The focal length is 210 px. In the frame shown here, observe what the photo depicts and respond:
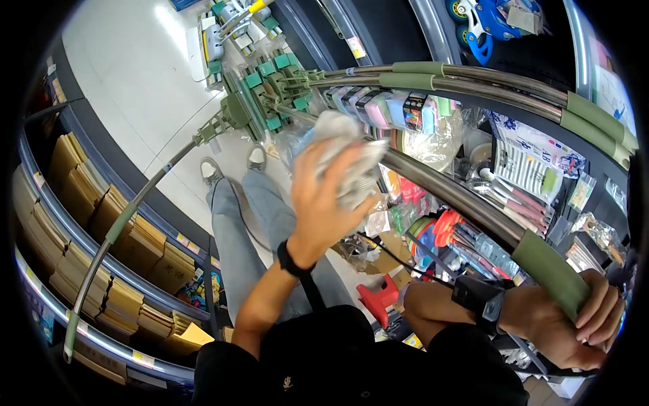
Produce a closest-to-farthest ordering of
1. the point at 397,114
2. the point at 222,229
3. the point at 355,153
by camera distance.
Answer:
the point at 355,153 → the point at 397,114 → the point at 222,229

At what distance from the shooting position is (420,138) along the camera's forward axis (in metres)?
0.485

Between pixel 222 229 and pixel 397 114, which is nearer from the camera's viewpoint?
pixel 397 114

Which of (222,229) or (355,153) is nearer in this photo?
(355,153)

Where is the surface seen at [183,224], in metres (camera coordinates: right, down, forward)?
(-0.792, 0.116, 0.928)

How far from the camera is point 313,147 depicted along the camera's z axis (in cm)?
23.2

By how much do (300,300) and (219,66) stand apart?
3.122 ft

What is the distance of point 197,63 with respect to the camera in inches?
24.85

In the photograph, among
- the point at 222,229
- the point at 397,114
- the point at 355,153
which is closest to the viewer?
the point at 355,153

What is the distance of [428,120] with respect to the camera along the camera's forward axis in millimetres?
449

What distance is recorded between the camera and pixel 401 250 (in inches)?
67.47

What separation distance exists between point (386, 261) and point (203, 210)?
1.443 m

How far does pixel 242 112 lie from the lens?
0.826 m

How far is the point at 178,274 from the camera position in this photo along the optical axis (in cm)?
80.6

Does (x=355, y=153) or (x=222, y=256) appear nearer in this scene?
(x=355, y=153)

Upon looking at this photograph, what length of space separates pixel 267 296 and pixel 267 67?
912 mm

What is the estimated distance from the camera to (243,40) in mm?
638

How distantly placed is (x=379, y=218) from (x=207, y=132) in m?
1.099

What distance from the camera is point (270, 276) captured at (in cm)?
29.7

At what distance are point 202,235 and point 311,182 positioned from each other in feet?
3.376

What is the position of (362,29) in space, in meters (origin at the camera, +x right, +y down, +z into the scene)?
(0.098, -0.501, 0.436)

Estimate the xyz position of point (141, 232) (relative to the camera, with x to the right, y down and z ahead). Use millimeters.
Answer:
(-798, 125, 609)

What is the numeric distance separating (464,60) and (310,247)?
48.1 cm
